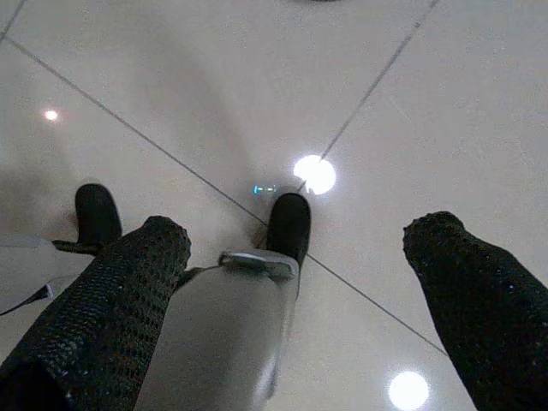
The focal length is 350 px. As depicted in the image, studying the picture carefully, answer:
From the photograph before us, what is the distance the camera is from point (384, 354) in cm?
57.9

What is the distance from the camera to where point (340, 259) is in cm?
57.3

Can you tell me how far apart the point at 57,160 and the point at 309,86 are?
435 millimetres

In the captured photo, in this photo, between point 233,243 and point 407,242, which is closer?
point 407,242

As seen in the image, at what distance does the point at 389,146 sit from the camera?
0.554m

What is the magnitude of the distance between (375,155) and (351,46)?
0.175m

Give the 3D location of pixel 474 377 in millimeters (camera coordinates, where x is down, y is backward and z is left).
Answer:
(36, -71, -41)

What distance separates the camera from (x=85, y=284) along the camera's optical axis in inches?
2.65

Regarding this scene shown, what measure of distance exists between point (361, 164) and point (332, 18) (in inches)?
9.18

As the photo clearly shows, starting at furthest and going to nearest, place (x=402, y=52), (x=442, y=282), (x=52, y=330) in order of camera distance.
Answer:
(x=402, y=52) → (x=442, y=282) → (x=52, y=330)

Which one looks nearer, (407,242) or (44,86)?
(407,242)

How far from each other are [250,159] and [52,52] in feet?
1.209

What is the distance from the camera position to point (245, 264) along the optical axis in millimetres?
301

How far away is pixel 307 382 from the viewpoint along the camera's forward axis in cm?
58.8

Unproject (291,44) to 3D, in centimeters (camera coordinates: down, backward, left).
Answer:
(-25.0, -54.7, -2.6)

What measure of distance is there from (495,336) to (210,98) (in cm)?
55.2

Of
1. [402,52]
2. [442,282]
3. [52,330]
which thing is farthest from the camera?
[402,52]

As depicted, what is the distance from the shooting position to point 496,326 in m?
0.065

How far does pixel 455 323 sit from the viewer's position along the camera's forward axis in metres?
0.077

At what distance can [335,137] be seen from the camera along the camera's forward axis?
560 millimetres

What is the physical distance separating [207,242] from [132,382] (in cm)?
51.9

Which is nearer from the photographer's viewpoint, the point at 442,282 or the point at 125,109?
the point at 442,282

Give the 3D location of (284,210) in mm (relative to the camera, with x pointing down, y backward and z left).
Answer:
(12, -539, -15)
